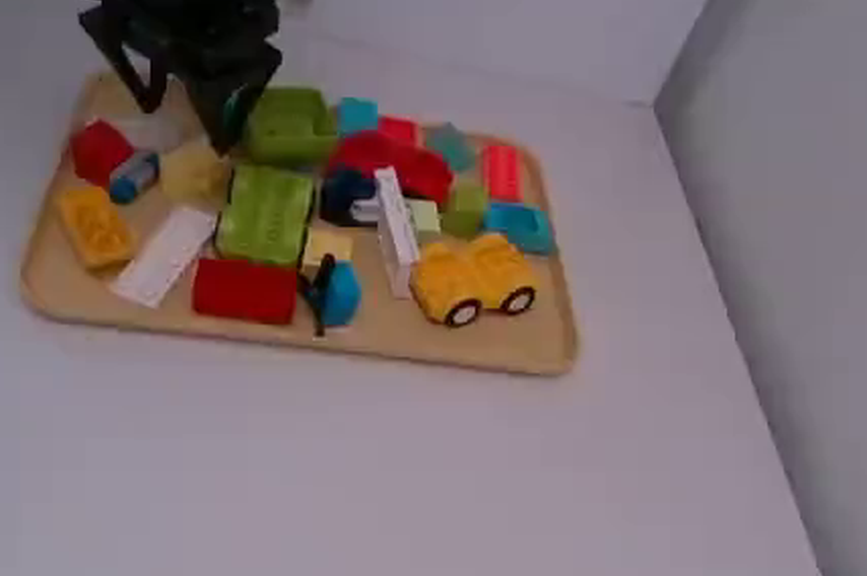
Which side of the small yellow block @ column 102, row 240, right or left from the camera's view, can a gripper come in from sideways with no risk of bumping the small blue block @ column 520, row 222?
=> Left.
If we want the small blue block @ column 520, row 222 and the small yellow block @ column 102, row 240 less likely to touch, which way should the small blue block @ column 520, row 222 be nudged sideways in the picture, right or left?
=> Right.
